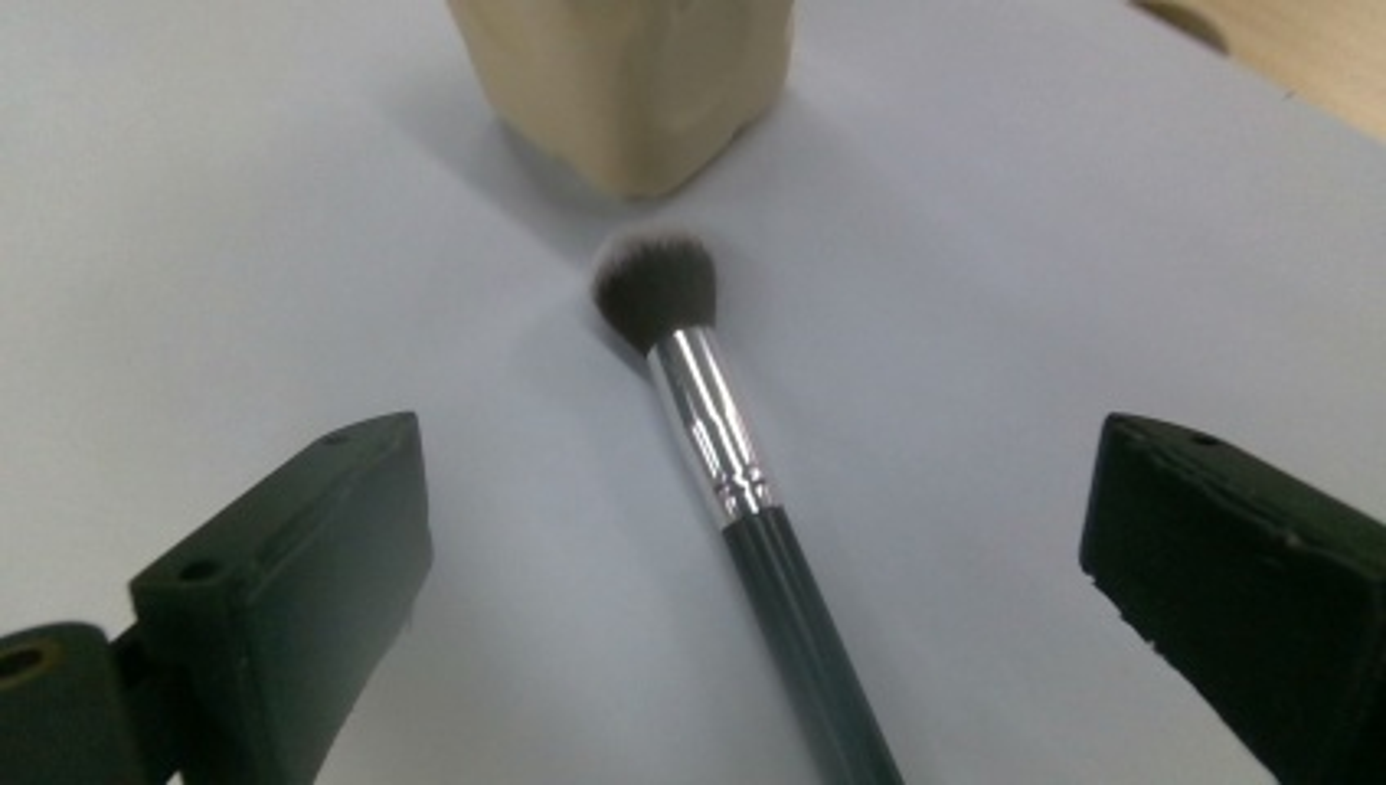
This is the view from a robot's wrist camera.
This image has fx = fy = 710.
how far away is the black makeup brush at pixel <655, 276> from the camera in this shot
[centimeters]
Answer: Depth: 18.5 cm.
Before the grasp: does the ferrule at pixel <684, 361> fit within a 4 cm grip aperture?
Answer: yes
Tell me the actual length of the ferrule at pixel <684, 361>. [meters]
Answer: About 0.050 m, I think.
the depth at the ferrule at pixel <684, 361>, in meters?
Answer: It's roughly 0.182 m from the lens.
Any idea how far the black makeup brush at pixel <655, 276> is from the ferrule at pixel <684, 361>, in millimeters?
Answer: Just about 24 mm.
